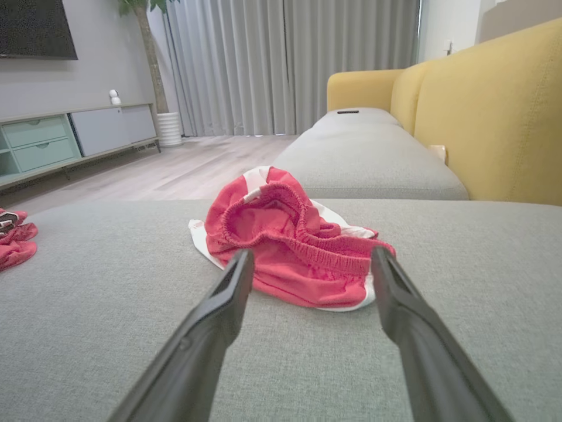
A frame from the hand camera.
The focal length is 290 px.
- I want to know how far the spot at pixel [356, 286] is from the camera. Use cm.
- 23.0 centimeters
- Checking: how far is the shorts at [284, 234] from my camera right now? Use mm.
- 278 millimeters
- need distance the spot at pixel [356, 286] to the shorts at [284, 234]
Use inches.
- 3.3 inches
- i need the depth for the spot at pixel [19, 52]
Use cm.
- 217.9 centimeters
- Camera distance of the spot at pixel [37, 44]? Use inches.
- 90.8 inches
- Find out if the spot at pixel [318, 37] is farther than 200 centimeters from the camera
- Yes
